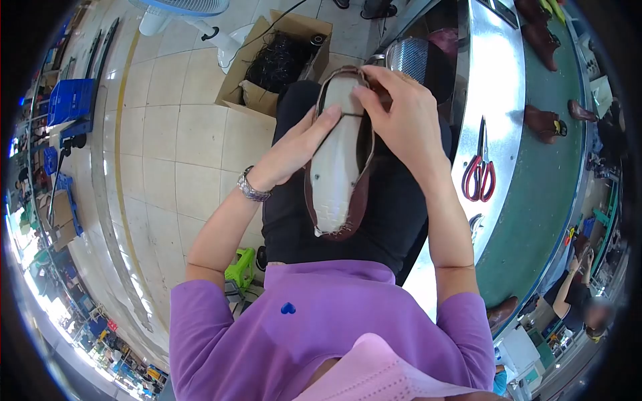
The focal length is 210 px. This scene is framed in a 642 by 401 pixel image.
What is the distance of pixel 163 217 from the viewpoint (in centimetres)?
126.9

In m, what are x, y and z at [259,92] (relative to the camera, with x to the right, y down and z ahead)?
(-0.261, -0.464, 0.749)

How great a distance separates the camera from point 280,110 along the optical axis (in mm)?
370

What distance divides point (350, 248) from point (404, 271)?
0.178 m

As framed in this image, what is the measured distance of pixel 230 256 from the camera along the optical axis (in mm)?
304

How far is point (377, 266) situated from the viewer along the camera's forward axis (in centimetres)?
39.5

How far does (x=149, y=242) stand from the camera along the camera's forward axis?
1381 millimetres

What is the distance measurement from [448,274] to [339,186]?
214 mm

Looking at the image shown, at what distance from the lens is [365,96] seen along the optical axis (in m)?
0.204

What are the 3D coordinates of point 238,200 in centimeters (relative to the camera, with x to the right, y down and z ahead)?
(-11.3, -0.4, 26.4)

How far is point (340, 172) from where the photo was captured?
0.258 meters

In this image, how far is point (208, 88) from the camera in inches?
39.00

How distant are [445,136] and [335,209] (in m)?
0.303

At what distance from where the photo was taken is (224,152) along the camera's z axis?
1.116m

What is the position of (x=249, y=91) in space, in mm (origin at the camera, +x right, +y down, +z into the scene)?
(-314, -487, 762)
